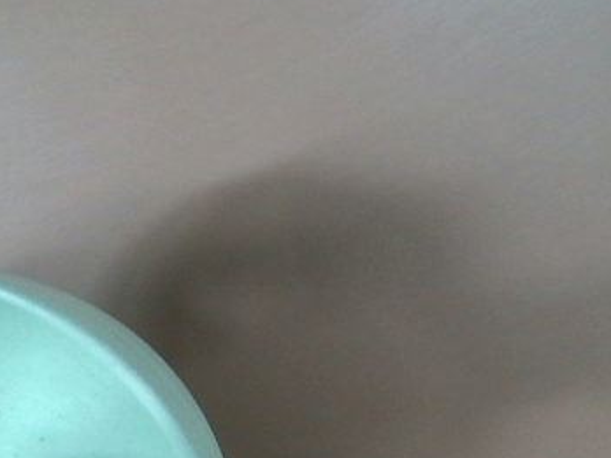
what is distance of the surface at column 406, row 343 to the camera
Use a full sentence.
From the viewpoint of this photo, the surface at column 406, row 343 is 231 millimetres away.

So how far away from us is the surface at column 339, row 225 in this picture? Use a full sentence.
In camera coordinates, the surface at column 339, row 225 has a depth of 225 millimetres.

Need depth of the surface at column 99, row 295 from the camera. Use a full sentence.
From where the picture was taken, the surface at column 99, row 295 is about 239 millimetres away.

